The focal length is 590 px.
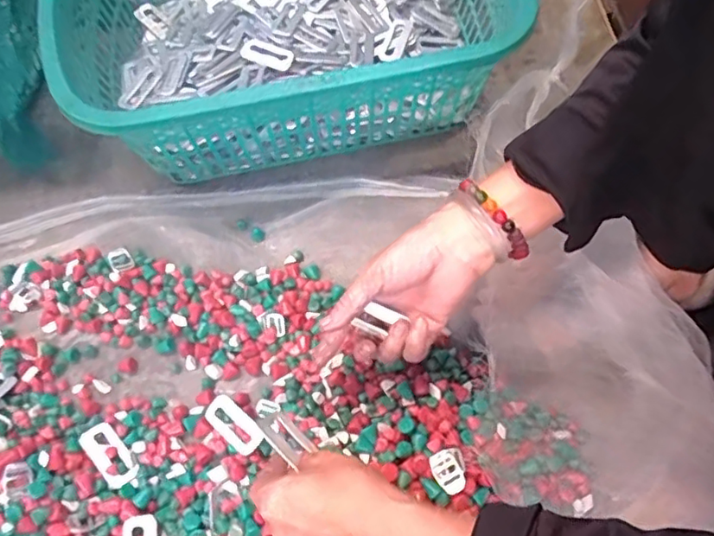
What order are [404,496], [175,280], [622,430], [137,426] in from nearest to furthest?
[404,496] → [622,430] → [137,426] → [175,280]

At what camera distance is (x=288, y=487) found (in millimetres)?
363

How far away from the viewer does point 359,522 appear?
333mm

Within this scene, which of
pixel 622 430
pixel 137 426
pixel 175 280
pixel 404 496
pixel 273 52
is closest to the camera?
pixel 404 496

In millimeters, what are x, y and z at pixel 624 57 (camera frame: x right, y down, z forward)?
(184, -145, 404)

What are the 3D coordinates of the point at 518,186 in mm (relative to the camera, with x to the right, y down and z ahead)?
(115, -58, 417)

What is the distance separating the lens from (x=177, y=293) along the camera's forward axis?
1.919 ft

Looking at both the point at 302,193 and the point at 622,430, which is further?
the point at 302,193

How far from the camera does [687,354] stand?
431 millimetres

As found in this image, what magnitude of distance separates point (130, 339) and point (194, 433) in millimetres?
115

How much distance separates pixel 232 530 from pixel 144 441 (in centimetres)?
11.3

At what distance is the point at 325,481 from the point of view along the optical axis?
35.4 cm

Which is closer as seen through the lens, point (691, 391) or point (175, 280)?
point (691, 391)

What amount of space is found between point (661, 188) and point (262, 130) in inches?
15.36

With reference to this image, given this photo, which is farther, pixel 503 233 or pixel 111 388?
pixel 111 388

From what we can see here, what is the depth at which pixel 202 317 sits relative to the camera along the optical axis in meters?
0.571

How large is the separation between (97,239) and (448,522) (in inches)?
18.60

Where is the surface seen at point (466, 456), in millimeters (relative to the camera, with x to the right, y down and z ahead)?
(91, 157, 490)

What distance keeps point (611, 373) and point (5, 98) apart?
0.667m

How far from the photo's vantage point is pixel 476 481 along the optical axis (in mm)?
481

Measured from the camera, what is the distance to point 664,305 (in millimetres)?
436

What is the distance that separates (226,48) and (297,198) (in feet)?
0.665

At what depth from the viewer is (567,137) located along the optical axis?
42.2 cm
